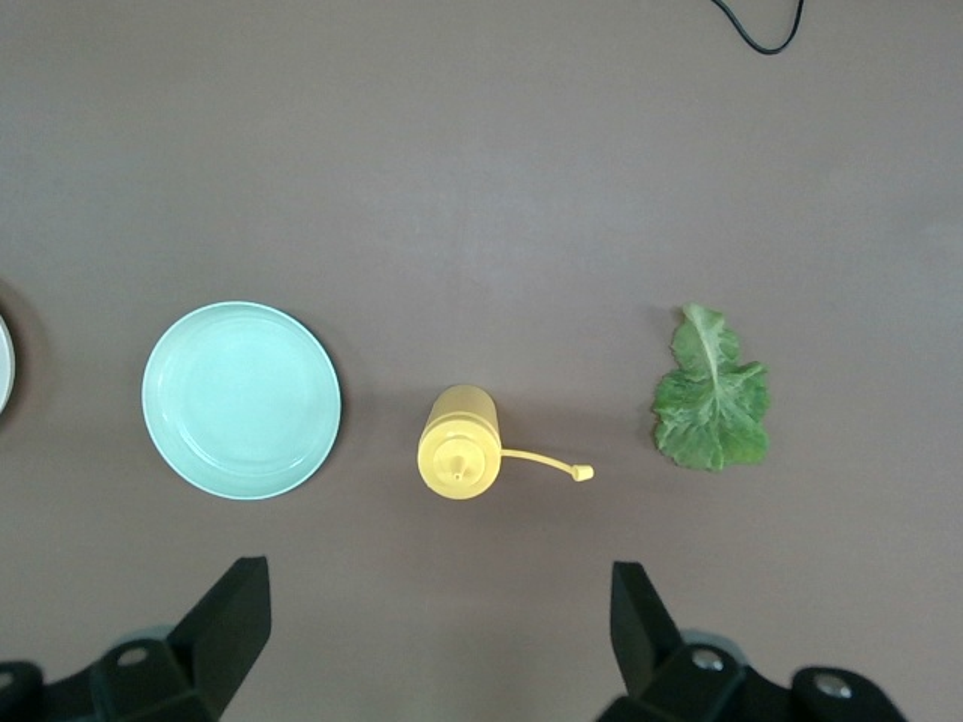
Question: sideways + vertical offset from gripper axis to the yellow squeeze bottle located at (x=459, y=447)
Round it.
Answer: Left: 1 centimeter, then down: 3 centimeters

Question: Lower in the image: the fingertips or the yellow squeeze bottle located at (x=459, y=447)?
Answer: The fingertips

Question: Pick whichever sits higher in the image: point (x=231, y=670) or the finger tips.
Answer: The finger tips

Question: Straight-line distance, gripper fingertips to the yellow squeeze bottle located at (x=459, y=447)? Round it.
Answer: Around 26 centimeters

